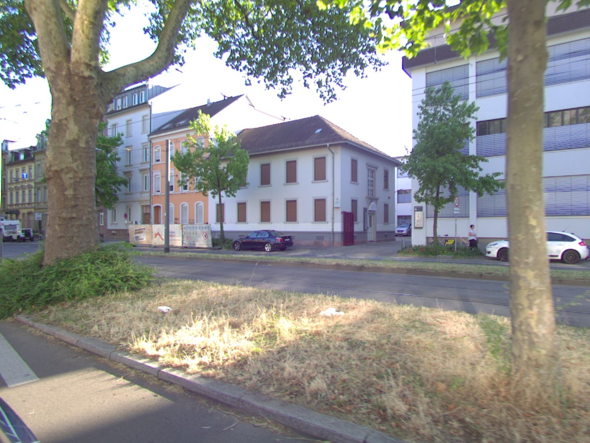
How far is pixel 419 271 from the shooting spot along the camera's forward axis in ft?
40.9

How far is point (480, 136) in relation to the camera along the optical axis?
2391cm

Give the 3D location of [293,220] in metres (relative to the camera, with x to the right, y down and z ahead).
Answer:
(-0.15, -0.08, 32.11)

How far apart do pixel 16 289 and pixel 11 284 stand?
62 centimetres

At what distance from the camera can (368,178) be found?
34.2 m

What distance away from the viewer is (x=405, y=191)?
5691cm

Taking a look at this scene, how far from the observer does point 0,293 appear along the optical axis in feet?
23.0

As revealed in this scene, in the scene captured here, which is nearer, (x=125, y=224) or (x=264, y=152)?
(x=264, y=152)

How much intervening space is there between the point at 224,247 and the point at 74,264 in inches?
862

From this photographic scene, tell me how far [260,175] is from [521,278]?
25.8m

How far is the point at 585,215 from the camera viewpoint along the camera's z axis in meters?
20.8

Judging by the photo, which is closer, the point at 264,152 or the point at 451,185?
the point at 451,185

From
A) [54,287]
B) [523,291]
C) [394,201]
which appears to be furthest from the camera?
[394,201]

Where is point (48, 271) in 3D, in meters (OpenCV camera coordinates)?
(-4.72, 0.93, 7.46)

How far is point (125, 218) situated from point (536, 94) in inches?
1651

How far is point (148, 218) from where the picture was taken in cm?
4515

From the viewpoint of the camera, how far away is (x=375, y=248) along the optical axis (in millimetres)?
27755

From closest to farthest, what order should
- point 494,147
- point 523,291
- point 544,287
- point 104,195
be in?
point 523,291 → point 544,287 → point 494,147 → point 104,195

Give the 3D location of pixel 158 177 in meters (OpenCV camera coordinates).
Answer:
(-15.18, -4.72, 42.87)

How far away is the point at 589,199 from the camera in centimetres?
2072

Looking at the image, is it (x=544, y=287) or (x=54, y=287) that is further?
(x=544, y=287)

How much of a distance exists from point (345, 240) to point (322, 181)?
16.1ft

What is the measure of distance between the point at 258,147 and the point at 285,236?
38.2ft
